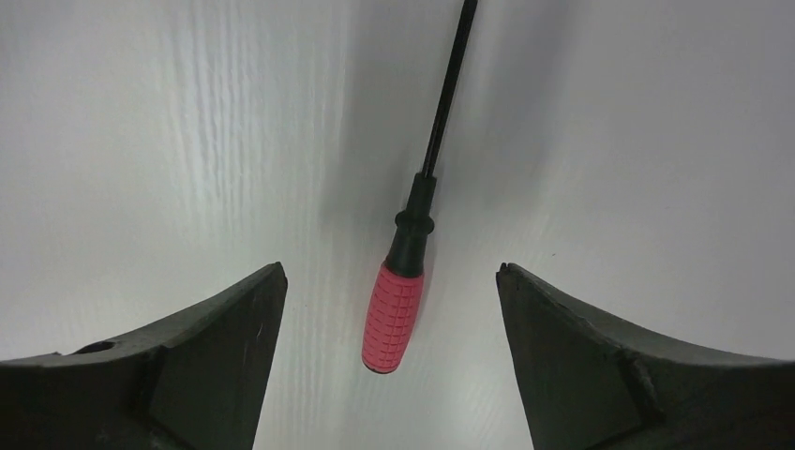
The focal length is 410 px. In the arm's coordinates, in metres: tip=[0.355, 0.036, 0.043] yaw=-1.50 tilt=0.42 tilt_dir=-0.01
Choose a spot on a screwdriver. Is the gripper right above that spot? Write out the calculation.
Screwdriver: at (393, 308)
Spot straight below the gripper: (389, 237)
Error right in the image ≈ 0.001 m
Error up in the image ≈ -0.031 m
Image right, in the arm's axes = (cos(yaw), sin(yaw)) = (cos(-1.50), sin(-1.50)) = (0.071, -0.997)
Image up, in the arm's axes = (-sin(yaw), cos(yaw)) = (0.997, 0.071)
Move = error right × image right + error up × image up = 0.001 × (0.071, -0.997) + (-0.031) × (0.997, 0.071) = (-0.031, -0.003) m
Target = tip + move = (0.355, 0.036) + (-0.031, -0.003) = (0.324, 0.033) m
Distance to move = √((-0.031)² + (-0.003)²) = 0.031 m
Lined up (within 0.02 m)? 0.031 ≥ 0.02, so no
